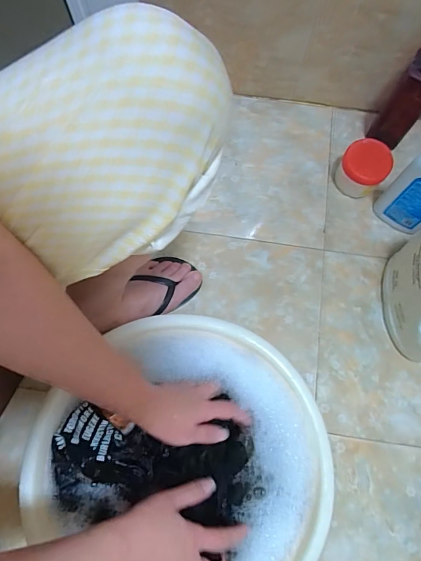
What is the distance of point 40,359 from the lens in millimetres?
301

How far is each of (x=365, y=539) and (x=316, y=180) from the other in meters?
0.57

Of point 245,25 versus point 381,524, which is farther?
point 245,25

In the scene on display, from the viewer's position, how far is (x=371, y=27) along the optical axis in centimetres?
57.2

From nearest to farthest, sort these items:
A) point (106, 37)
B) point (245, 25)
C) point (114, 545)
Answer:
point (106, 37)
point (114, 545)
point (245, 25)

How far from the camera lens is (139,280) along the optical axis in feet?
1.90

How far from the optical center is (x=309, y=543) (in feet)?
1.36

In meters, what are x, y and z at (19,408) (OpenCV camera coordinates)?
(-0.292, 0.196, 0.569)

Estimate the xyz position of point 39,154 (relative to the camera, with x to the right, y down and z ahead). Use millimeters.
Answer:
(-112, -82, 244)

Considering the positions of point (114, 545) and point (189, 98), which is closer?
point (189, 98)

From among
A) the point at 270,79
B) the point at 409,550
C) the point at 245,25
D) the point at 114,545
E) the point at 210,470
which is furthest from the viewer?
the point at 270,79

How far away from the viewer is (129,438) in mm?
450

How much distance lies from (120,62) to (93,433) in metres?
0.39

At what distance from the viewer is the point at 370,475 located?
548 millimetres

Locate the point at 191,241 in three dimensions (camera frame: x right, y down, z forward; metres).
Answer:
(-0.033, -0.068, 0.647)

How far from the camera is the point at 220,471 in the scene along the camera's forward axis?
45.5 cm

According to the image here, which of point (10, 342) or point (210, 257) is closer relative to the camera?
point (10, 342)

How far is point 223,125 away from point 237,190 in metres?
0.41

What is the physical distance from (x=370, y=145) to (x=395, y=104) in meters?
0.07

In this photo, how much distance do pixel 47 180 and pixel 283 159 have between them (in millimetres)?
533

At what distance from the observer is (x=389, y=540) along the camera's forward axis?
1.710 feet

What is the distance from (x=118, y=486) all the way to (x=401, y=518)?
0.40 meters

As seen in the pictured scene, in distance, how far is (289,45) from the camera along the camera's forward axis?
2.043 ft
